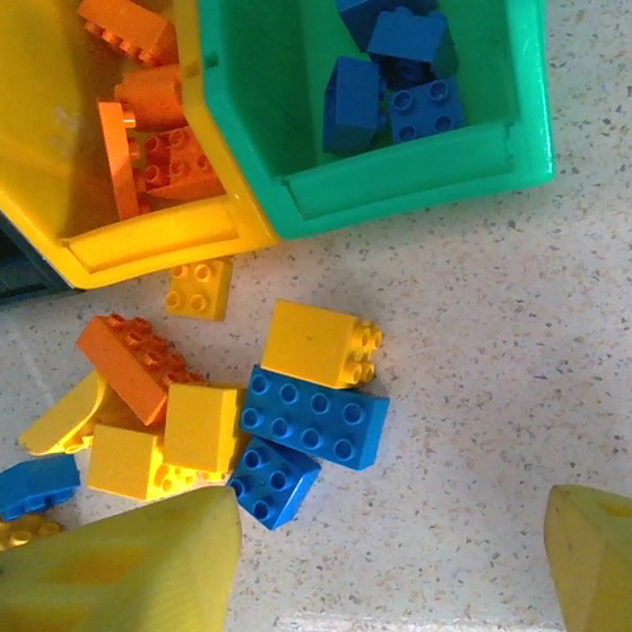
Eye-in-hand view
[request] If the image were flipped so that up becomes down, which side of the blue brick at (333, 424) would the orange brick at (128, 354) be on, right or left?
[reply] left
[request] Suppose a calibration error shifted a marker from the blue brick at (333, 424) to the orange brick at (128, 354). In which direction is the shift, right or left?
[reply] left
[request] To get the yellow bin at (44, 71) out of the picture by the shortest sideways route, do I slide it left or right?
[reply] left
